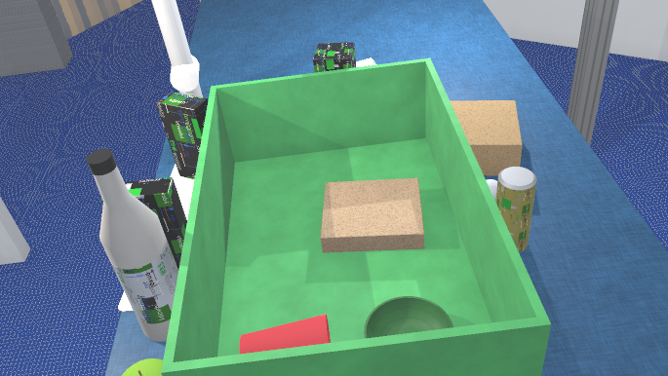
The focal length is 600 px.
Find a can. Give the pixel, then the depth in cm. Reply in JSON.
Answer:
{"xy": [517, 202], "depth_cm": 85.2}

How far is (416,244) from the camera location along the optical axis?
935 mm

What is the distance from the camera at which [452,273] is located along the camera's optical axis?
89.7 centimetres

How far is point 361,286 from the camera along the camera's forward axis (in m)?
0.894

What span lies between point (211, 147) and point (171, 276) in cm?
23.9

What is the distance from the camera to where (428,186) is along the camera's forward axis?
3.475 feet

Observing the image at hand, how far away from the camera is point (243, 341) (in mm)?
747

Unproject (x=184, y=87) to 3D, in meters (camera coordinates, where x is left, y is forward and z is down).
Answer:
(0.307, 1.226, -0.208)

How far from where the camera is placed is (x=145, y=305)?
31.72 inches

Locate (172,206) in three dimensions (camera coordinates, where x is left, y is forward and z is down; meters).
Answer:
(0.232, 0.855, 0.027)

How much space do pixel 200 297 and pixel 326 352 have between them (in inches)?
8.97

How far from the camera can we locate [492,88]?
1.303 m

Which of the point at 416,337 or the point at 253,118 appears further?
the point at 253,118

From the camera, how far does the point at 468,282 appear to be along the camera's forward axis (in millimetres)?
880

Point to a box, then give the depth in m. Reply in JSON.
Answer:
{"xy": [491, 132], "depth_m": 1.056}

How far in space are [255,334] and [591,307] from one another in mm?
461

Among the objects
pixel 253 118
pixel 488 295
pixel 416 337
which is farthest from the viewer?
pixel 253 118

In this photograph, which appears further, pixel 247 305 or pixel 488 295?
pixel 247 305

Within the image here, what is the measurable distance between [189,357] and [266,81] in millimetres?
549

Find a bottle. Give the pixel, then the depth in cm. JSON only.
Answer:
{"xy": [136, 247], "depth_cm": 74.3}
